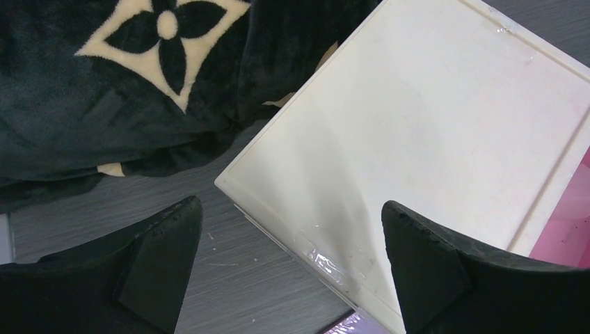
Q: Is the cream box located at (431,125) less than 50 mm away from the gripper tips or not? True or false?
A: false
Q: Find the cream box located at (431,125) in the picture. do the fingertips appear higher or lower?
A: lower
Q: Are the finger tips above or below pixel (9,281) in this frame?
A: above
